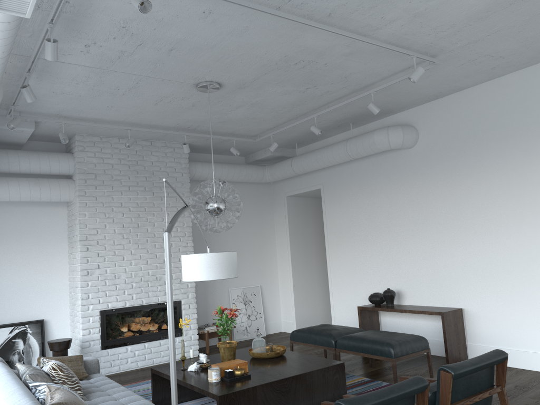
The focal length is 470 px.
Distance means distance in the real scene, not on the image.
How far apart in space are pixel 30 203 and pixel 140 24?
3.91 metres

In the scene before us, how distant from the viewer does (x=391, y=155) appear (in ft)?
21.5

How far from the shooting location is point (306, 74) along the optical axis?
4782 millimetres

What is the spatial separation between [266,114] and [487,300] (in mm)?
3488

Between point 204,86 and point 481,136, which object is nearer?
point 204,86

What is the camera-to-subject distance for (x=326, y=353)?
624cm

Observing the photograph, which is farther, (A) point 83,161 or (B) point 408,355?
(A) point 83,161

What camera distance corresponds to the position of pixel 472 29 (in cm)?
403

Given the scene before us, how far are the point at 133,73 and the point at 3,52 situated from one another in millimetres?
1673

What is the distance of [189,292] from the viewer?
6.95m

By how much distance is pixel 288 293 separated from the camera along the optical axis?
27.6 feet

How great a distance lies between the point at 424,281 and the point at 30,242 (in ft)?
17.3

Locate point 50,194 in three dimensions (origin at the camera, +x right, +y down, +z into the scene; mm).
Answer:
(-2878, -100, 6143)

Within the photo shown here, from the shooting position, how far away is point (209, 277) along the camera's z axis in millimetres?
3424

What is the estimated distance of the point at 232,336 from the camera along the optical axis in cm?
792

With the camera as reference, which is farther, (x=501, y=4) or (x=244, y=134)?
(x=244, y=134)

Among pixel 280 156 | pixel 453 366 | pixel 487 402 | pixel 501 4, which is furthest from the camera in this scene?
pixel 280 156

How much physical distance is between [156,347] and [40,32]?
449 centimetres

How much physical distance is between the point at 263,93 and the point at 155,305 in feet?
11.1

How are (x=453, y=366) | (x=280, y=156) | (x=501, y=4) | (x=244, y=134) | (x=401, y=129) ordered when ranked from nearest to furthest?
(x=453, y=366) < (x=501, y=4) < (x=401, y=129) < (x=244, y=134) < (x=280, y=156)

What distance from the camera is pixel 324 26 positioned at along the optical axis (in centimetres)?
365

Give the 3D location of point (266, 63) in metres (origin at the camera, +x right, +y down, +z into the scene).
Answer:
(-0.04, -1.32, 4.44)

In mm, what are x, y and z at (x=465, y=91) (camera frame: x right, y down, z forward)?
(2356, -1335, 5624)
